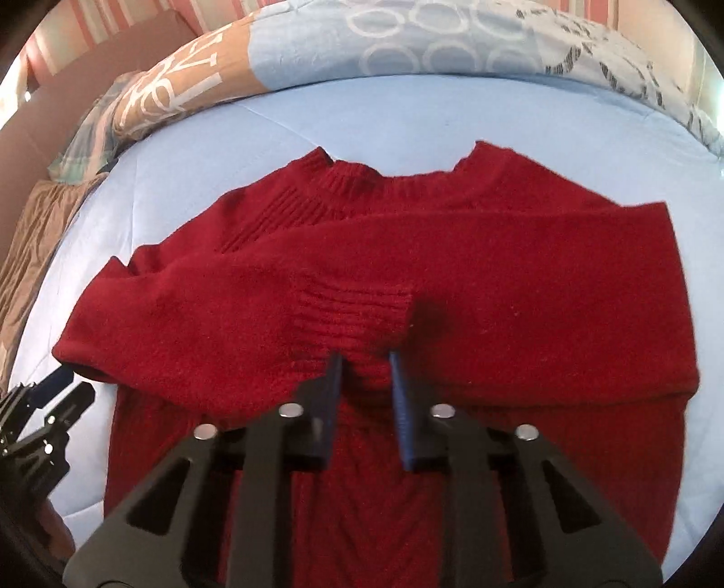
Prompt: Depth estimate for the spot at pixel <305, 253>, please.
Response: 160 mm.

Prompt: Find a red sweater and give the pixel.
Response: <453, 289>

Prompt: Depth reading at the spot at pixel <348, 388>?
Response: 115 mm.

